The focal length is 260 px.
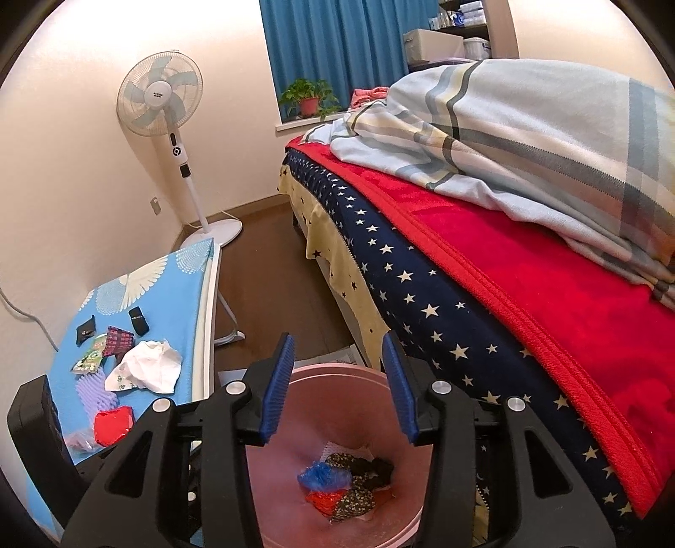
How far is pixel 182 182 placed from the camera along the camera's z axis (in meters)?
1.280

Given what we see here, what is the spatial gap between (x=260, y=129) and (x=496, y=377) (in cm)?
156.9

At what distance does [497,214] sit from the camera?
0.213 meters

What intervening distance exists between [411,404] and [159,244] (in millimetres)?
1375

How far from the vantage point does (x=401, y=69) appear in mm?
1711

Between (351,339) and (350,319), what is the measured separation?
0.237 m

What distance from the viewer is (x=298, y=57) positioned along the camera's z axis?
1.492 meters

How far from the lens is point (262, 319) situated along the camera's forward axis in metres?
0.842

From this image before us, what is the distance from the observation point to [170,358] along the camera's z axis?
0.915 ft

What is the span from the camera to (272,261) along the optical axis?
1111 mm

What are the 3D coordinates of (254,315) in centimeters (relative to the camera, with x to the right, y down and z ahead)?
(-28.9, 13.3, 86.8)

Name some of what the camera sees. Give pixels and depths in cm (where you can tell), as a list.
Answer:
- red wrapper (323, 504)
- dark floral cloth (359, 495): 32.7 cm
- crumpled blue plastic bag (323, 479): 34.3 cm
- round pink bin (338, 422): 37.2 cm

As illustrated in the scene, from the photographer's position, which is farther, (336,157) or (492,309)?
(336,157)

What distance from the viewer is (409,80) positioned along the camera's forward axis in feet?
1.221

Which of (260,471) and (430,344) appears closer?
(430,344)

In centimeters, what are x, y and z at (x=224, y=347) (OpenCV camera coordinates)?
(-36.5, 22.9, 76.4)

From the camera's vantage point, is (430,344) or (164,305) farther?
(164,305)

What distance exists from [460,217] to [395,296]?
10.3 centimetres
